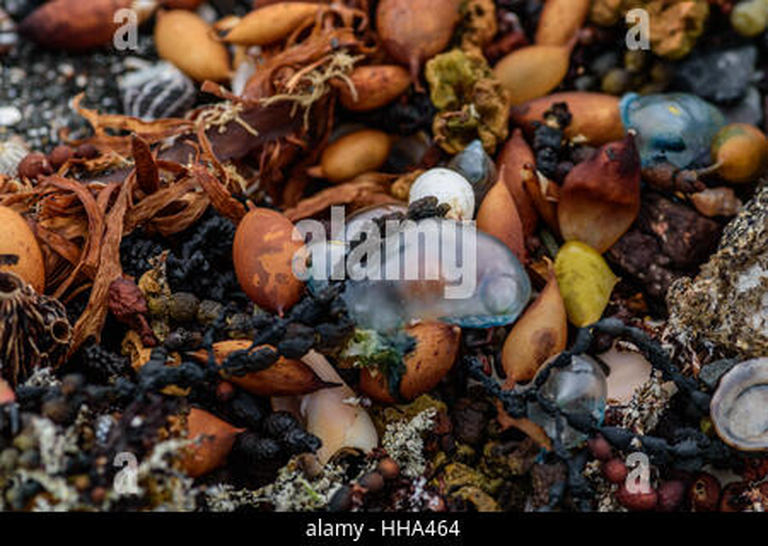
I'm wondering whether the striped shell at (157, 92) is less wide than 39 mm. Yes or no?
Yes
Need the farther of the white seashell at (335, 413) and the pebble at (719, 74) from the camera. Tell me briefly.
Farther: the pebble
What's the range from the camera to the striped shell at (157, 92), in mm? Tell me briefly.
Looks like 266 mm.
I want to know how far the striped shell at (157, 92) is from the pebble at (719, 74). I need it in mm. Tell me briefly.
Close to 132 mm.
